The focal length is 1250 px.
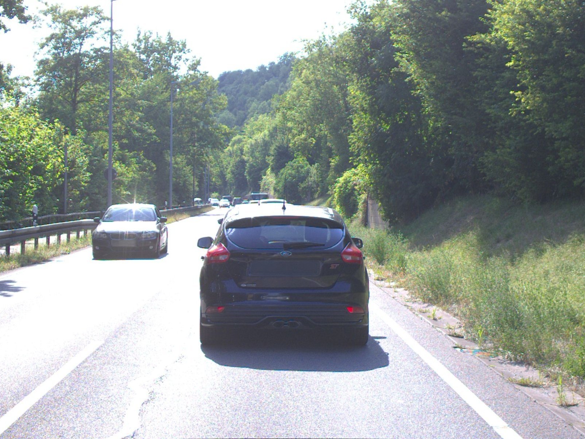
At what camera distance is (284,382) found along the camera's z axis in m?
10.4

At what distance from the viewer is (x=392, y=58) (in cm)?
3821

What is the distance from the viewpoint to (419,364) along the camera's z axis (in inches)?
460

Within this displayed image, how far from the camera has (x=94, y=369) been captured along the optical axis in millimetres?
11385

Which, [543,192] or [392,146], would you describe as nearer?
[543,192]

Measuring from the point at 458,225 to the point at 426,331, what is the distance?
18.6 meters

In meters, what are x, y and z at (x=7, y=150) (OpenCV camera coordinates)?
(-9.72, -2.33, 42.55)

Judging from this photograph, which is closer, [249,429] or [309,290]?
[249,429]

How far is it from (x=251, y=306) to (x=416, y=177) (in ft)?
90.1

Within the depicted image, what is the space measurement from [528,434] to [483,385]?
2.03 m

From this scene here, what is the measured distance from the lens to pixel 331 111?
78.0 metres

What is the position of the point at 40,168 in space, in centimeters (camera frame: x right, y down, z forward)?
(-979, -197, 4847)

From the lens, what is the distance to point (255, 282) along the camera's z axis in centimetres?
1246

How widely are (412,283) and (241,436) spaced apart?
14.1 metres

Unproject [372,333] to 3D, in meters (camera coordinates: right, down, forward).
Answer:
(0.83, 1.17, 12.89)

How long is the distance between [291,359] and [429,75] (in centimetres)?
2073

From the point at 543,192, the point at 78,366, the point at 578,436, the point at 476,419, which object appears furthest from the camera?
the point at 543,192

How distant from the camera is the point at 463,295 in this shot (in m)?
18.3

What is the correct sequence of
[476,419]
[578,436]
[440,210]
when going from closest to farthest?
[578,436], [476,419], [440,210]

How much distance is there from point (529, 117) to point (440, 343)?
12.8 metres

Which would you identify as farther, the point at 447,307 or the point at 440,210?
the point at 440,210

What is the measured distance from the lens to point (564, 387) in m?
10.0

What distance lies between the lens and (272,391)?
10.0m
